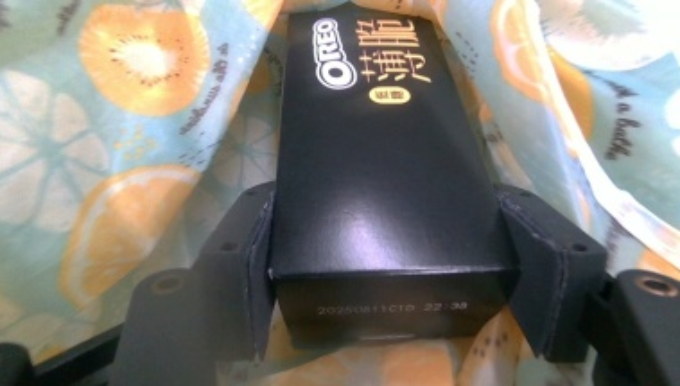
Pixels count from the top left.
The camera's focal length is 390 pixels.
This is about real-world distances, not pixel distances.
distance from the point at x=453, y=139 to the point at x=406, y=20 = 7 cm
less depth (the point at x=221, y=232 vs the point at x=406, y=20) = the point at x=221, y=232
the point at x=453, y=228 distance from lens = 8 cm
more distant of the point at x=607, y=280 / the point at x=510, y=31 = the point at x=510, y=31
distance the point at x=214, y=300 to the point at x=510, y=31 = 10 cm
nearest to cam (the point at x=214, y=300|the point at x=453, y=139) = the point at x=214, y=300
